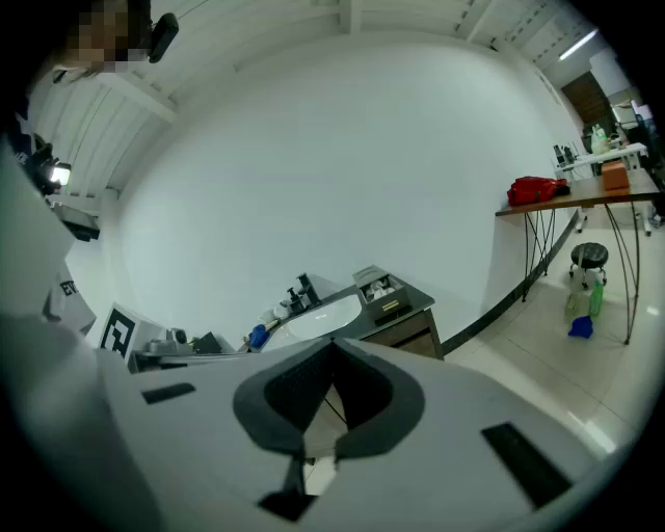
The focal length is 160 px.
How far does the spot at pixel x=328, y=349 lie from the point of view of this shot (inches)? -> It's about 3.9 in away.
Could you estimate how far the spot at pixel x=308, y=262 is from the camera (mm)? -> 816 mm or so.
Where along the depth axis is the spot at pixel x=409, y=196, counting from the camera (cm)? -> The spot at pixel x=409, y=196 sits about 76.8 cm away.
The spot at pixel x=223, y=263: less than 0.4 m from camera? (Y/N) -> N
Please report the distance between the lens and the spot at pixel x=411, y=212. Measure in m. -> I'd estimate 0.776 m.
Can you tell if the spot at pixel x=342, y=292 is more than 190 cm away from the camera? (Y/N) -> N
